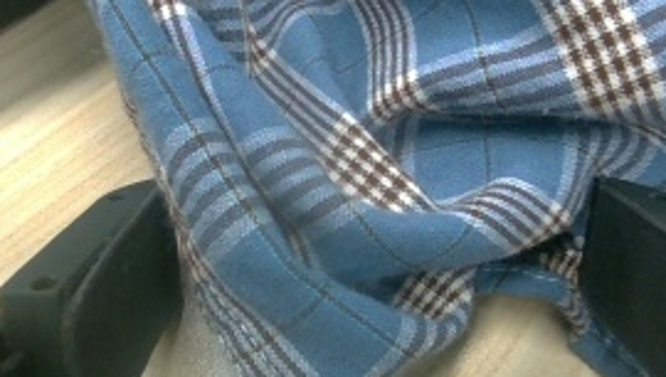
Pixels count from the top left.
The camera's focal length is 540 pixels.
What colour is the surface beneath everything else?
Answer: The surface is a pale, light wood colour.
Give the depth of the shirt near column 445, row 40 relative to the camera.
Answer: Approx. 0.100 metres.
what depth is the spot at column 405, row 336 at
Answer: Approx. 0.099 metres.
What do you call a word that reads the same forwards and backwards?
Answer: a palindrome
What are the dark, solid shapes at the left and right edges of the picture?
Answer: the gripper's fingers
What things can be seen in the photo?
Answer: crumpled fabric, two gripper fingers, a wooden surface
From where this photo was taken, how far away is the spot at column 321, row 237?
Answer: Approx. 0.096 metres.
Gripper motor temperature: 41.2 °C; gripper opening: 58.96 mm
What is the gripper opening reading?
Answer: 58.96 mm
